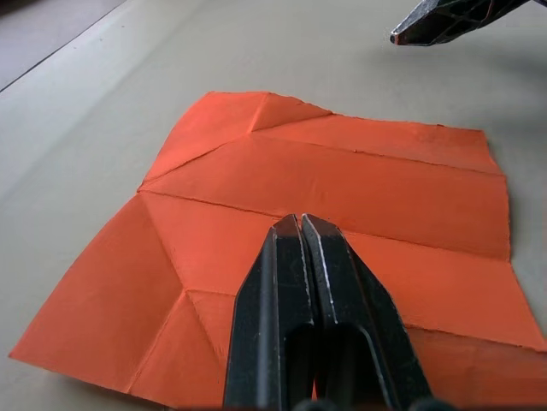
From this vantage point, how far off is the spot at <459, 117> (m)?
approx. 0.164m
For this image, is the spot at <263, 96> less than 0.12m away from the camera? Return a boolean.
false
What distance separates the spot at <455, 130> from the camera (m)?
approx. 0.155m
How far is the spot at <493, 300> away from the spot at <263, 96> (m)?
approx. 0.125m
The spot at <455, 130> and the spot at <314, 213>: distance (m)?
approx. 0.087m
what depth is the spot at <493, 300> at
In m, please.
approx. 0.102m
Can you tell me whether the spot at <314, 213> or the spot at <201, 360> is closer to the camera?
the spot at <201, 360>
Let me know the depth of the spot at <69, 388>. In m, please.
approx. 0.086m
